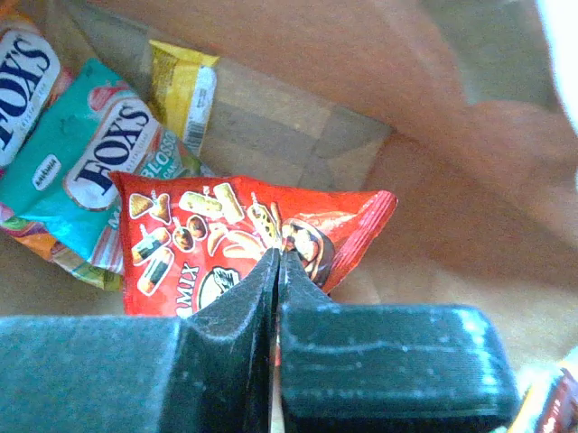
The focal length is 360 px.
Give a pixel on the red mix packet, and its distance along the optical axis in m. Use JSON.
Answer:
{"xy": [217, 236], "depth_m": 0.164}

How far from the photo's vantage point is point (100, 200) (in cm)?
20.3

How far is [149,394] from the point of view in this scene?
0.097 ft

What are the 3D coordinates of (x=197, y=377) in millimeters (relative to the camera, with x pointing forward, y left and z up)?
(39, 11, -18)

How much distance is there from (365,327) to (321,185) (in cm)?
34.8

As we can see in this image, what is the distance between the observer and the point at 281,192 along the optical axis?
6.23 inches

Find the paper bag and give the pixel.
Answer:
[424,99]

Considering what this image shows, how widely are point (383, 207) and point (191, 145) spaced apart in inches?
8.50

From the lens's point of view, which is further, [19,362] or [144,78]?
[144,78]

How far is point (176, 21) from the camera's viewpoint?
24.1 cm

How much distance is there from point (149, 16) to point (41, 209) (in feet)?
0.52

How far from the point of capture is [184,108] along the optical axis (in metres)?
0.29

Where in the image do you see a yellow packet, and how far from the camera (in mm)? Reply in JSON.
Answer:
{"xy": [183, 90], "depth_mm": 289}

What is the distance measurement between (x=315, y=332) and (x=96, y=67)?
25.8 cm

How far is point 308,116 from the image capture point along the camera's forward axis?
0.34 metres

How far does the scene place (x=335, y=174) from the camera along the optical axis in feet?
1.22

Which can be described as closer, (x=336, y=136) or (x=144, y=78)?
(x=144, y=78)

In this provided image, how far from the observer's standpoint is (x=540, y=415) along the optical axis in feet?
1.12

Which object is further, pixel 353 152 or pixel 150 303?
pixel 353 152

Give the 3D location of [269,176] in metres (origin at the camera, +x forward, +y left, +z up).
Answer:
(0.365, 0.027, 0.039)
